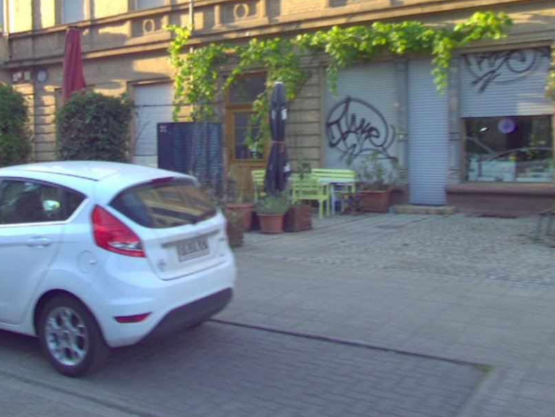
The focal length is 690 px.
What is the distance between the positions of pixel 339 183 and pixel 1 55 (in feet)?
41.0

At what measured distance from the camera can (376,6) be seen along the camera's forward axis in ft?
50.3

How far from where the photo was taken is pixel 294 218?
11740mm

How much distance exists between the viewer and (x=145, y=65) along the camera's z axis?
18.4m

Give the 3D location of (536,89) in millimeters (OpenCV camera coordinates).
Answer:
(4821, -2238, 14410)

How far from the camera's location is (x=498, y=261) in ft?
29.6

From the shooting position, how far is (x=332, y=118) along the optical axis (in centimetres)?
1632

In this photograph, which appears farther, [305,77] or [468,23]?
[305,77]

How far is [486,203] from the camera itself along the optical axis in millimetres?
14685

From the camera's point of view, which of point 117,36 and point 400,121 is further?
point 117,36

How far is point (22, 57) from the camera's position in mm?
20548

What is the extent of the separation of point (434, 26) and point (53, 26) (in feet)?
36.4

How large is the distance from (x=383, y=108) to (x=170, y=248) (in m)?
11.6

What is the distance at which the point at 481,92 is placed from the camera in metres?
14.8

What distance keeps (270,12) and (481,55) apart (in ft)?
15.6

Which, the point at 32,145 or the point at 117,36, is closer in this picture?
the point at 32,145

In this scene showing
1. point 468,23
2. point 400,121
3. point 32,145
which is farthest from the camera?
point 400,121

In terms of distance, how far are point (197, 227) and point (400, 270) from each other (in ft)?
13.0

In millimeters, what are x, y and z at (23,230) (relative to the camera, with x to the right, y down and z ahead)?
(-1871, 173, 4910)

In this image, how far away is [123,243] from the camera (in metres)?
4.59

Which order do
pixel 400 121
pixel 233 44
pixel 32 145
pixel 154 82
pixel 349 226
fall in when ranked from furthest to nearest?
pixel 154 82 → pixel 233 44 → pixel 400 121 → pixel 349 226 → pixel 32 145

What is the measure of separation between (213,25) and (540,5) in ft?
23.7

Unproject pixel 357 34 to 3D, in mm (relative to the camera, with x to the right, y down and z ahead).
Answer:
(1690, -3669, 15455)
